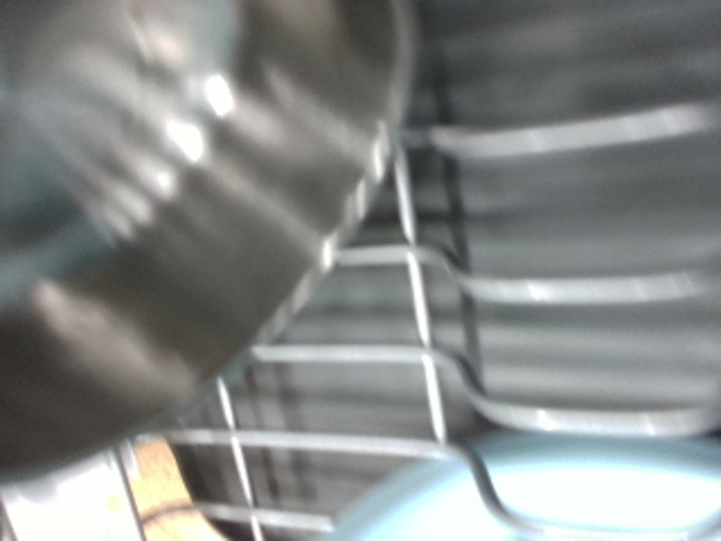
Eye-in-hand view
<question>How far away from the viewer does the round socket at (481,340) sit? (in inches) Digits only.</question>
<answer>can't see any round socket</answer>
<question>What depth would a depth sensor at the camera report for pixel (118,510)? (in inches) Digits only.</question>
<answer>8.3</answer>
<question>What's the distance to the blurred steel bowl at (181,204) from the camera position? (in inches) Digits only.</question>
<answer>7.8</answer>
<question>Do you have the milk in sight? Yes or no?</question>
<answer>no</answer>
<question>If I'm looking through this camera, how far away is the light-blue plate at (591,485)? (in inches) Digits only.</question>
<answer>7.0</answer>
